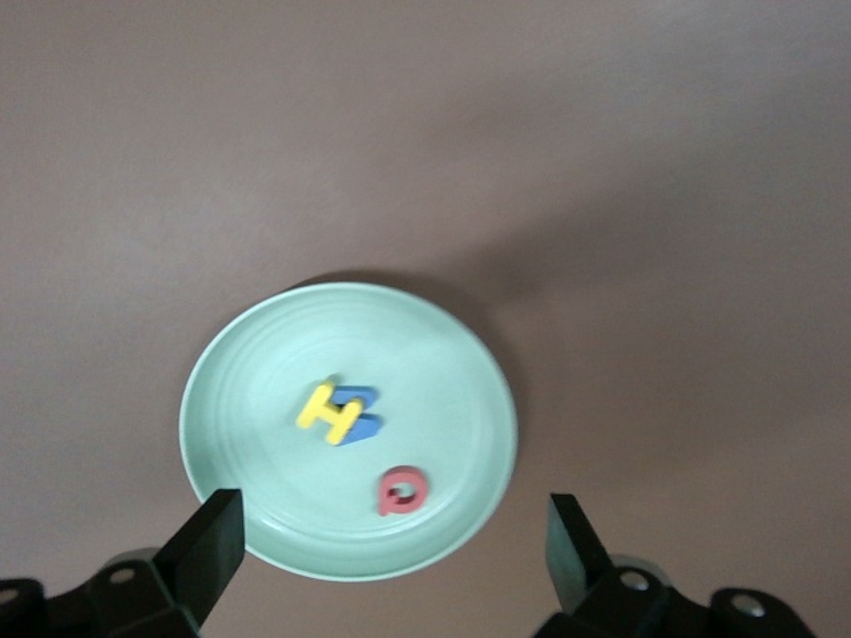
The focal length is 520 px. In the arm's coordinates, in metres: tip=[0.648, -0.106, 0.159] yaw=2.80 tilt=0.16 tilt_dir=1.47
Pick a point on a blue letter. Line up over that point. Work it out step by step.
Blue letter: pixel (362, 423)
Going straight down, the gripper lands at: (402, 362)
Offset right in the picture ≈ -0.027 m
Offset up in the picture ≈ -0.038 m
Picture right, in the arm's axes = (cos(yaw), sin(yaw)) = (cos(2.80), sin(2.80)) = (-0.942, 0.335)
Picture up, in the arm's axes = (-sin(yaw), cos(yaw)) = (-0.335, -0.942)
Move = offset right × picture right + offset up × picture up = -0.027 × (-0.942, 0.335) + (-0.038) × (-0.335, -0.942) = (0.038, 0.027) m
Target = tip + move = (0.648, -0.106) + (0.038, 0.027) = (0.686, -0.079) m
Length of the move = √(0.038² + 0.027²) = 0.047 m
Lined up before the move (within 0.02 m)? 0.047 ≥ 0.02, so no
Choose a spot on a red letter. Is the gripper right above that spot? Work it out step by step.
Red letter: pixel (403, 493)
Going straight down, the gripper lands at: (402, 362)
Offset right in the picture ≈ -0.003 m
Offset up in the picture ≈ -0.091 m
Picture right, in the arm's axes = (cos(yaw), sin(yaw)) = (cos(2.80), sin(2.80)) = (-0.942, 0.335)
Picture up, in the arm's axes = (-sin(yaw), cos(yaw)) = (-0.335, -0.942)
Move = offset right × picture right + offset up × picture up = -0.003 × (-0.942, 0.335) + (-0.091) × (-0.335, -0.942) = (0.033, 0.085) m
Target = tip + move = (0.648, -0.106) + (0.033, 0.085) = (0.681, -0.021) m
Length of the move = √(0.033² + 0.085²) = 0.091 m
Lined up (within 0.02 m)? 0.091 ≥ 0.02, so no
